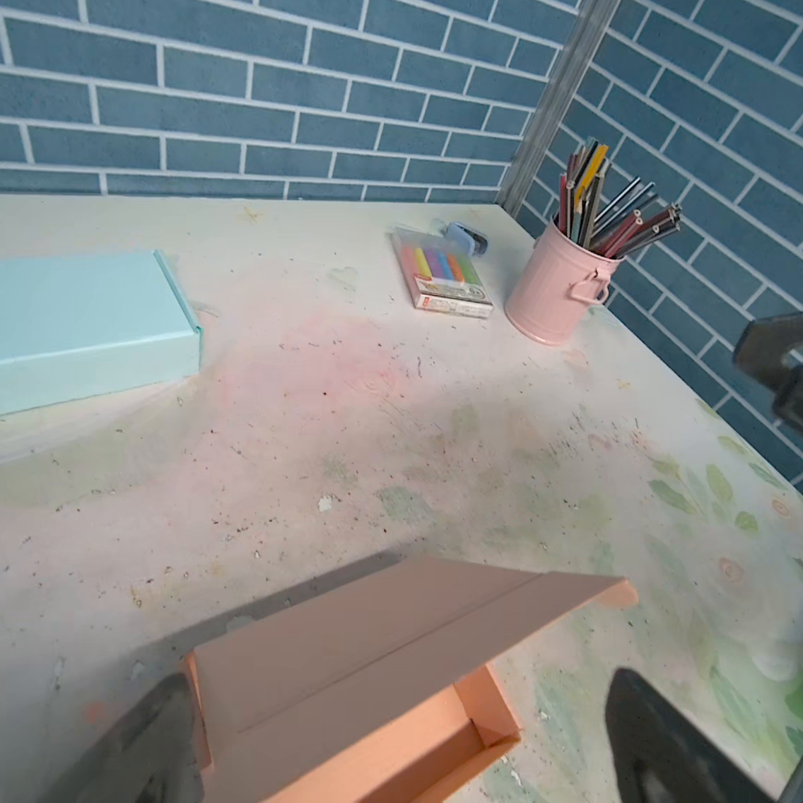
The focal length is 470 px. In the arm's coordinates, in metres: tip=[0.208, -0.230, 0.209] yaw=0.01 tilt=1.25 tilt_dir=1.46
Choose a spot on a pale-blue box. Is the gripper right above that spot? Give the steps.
Pale-blue box: pixel (71, 327)
Spot straight below the gripper: (330, 750)
Gap right in the image ~ -0.178 m
Gap up in the image ~ 0.246 m
Image right, in the arm's axes = (cos(yaw), sin(yaw)) = (cos(0.01), sin(0.01)) = (1.000, 0.010)
Image up, in the arm's axes = (-sin(yaw), cos(yaw)) = (-0.010, 1.000)
Move = gap right * image right + gap up * image up = -0.178 * (1.000, 0.010) + 0.246 * (-0.010, 1.000) = (-0.180, 0.244) m
Goal = tip + move = (0.208, -0.230) + (-0.180, 0.244) = (0.028, 0.014) m
Length of the move = sqrt((-0.180)**2 + 0.244**2) = 0.303 m
Lined up (within 0.02 m)? 0.303 >= 0.02, so no
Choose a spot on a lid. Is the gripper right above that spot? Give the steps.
Lid: pixel (24, 306)
Spot straight below the gripper: (330, 750)
Gap right in the image ~ -0.210 m
Gap up in the image ~ 0.256 m
Image right, in the arm's axes = (cos(yaw), sin(yaw)) = (cos(0.01), sin(0.01)) = (1.000, 0.010)
Image up, in the arm's axes = (-sin(yaw), cos(yaw)) = (-0.010, 1.000)
Move = gap right * image right + gap up * image up = -0.210 * (1.000, 0.010) + 0.256 * (-0.010, 1.000) = (-0.213, 0.254) m
Goal = tip + move = (0.208, -0.230) + (-0.213, 0.254) = (-0.005, 0.024) m
Length of the move = sqrt((-0.213)**2 + 0.254**2) = 0.331 m
Lined up (within 0.02 m)? 0.331 >= 0.02, so no
